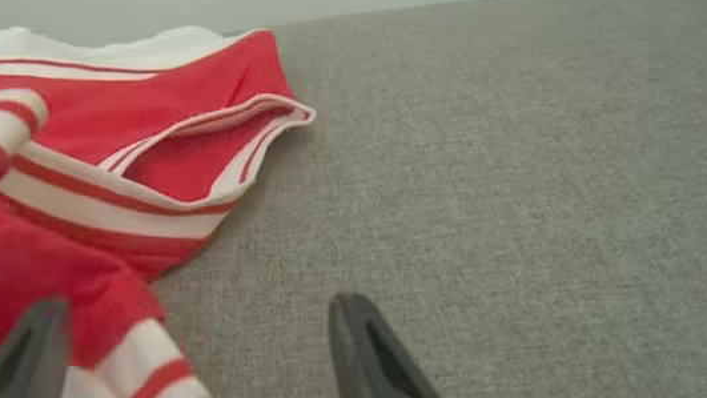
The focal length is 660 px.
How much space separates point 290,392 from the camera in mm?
151

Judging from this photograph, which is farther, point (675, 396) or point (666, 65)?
point (666, 65)

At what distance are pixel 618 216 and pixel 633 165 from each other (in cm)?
2.7

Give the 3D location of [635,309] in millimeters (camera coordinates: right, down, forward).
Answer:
(67, 27, 172)

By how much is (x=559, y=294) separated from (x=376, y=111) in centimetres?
10.3

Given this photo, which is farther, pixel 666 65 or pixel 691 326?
pixel 666 65

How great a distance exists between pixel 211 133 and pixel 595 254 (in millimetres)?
124

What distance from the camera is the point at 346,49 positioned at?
302 mm

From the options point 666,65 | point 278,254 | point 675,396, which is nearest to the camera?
point 675,396

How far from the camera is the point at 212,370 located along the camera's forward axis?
0.15 metres

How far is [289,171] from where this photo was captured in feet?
0.72

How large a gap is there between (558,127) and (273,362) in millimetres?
132

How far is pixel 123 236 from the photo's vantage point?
170mm

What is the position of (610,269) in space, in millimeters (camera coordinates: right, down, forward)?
(64, 19, 182)

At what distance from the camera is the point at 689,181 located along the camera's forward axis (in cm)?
21.1

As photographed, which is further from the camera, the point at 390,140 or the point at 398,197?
the point at 390,140

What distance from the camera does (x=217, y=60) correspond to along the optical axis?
0.882 feet

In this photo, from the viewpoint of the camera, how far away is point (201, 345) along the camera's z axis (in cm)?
16.0

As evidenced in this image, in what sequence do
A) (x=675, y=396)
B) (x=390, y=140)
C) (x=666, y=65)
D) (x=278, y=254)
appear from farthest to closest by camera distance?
(x=666, y=65), (x=390, y=140), (x=278, y=254), (x=675, y=396)

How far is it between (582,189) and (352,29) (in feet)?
0.51

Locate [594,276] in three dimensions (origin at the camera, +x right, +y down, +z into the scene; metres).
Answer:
(0.060, 0.020, 0.180)

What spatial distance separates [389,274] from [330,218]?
0.03m

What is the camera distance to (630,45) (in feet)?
0.94
